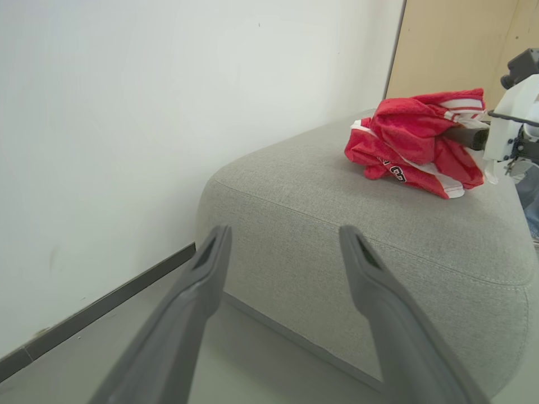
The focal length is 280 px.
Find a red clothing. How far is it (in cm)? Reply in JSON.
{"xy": [409, 135], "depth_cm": 40.0}
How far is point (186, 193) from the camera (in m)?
0.73
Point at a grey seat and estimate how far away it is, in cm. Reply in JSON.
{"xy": [381, 225], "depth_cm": 38.3}
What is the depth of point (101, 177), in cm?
52.7
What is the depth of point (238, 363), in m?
0.53
